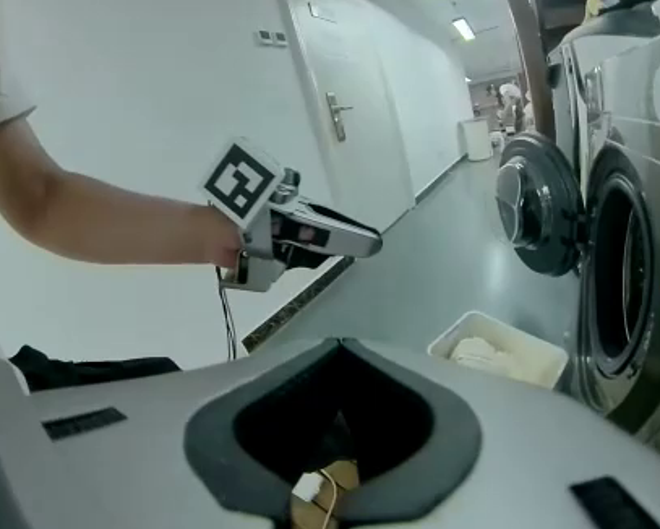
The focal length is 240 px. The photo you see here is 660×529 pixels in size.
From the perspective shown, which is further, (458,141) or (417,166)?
(458,141)

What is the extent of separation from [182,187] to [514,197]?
3.834 feet

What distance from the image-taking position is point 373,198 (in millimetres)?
1735

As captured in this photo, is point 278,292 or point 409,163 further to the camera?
point 409,163

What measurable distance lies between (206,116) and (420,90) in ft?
7.827

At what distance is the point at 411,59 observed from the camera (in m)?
1.997

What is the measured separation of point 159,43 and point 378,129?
1.525 metres

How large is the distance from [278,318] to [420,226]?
4.120ft

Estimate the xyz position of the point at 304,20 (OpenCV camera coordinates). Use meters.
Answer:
(-0.183, -1.463, 1.061)

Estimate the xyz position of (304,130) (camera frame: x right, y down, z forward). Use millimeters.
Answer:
(-151, -733, 1229)

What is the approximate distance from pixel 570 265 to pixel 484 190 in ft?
6.303

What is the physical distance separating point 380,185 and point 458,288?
100.1 centimetres

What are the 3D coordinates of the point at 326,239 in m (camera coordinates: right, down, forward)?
(-0.003, -0.026, 0.253)

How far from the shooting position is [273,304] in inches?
48.72

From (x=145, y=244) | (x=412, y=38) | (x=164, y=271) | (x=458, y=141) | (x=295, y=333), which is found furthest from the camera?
(x=458, y=141)

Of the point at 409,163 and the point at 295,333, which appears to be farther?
the point at 409,163

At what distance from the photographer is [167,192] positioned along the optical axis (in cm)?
81.9

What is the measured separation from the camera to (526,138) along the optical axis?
0.564 metres

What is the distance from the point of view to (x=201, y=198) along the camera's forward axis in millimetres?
918

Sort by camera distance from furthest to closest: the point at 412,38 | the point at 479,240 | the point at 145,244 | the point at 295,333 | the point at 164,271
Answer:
the point at 412,38 → the point at 479,240 → the point at 295,333 → the point at 164,271 → the point at 145,244

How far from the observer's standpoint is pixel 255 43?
912mm

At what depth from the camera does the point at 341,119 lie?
1408mm

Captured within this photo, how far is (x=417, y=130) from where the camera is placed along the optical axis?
2.155 meters
